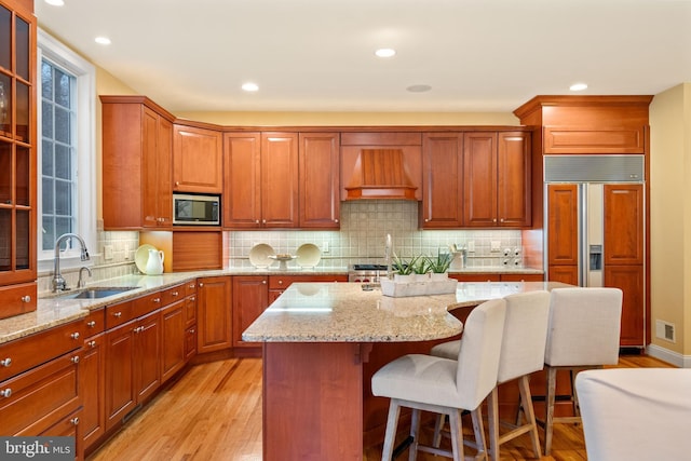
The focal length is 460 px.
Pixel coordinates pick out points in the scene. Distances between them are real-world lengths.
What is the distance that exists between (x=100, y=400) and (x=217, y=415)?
0.84 m

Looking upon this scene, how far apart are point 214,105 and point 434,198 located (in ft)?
8.58

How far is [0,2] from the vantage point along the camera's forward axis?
6.98 ft

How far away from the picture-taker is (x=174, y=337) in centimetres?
379

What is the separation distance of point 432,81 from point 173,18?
7.52 ft

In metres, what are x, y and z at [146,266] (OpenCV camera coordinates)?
(-1.89, 0.34, 4.36)

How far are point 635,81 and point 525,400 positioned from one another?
336cm

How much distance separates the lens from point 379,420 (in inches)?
102

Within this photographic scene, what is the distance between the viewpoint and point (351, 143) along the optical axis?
5.00 meters

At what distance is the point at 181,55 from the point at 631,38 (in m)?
3.37

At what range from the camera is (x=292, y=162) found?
498 cm

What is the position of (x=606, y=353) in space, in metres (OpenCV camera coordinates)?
(1.44, 0.68, 2.54)

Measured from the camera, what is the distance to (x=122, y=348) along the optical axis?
2875 mm

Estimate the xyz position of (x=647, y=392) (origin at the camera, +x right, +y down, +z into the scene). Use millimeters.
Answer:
(665, 357, 1012)

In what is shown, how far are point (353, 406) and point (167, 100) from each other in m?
4.04

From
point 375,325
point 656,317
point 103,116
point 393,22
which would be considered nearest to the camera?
point 375,325

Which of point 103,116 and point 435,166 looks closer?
point 103,116

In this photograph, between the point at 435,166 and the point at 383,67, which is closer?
the point at 383,67

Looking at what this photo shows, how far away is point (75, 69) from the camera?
3537mm

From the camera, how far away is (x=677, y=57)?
3689 millimetres

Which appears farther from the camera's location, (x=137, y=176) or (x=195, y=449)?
(x=137, y=176)

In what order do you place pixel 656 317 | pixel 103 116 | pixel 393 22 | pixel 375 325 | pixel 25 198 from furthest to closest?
pixel 656 317 → pixel 103 116 → pixel 393 22 → pixel 25 198 → pixel 375 325

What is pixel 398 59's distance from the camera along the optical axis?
12.2ft
